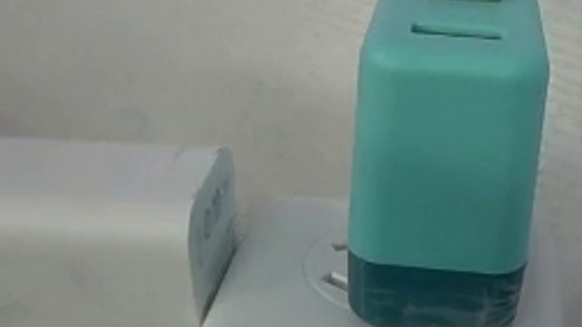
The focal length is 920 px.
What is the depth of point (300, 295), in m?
0.15
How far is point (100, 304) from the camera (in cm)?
14.6
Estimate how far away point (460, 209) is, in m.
0.13
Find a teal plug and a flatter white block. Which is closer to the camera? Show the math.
Teal plug: pixel (450, 86), depth ~ 11.9 cm
Flatter white block: pixel (33, 265), depth ~ 14.4 cm
Depths: 11.9 < 14.4
Closer: teal plug
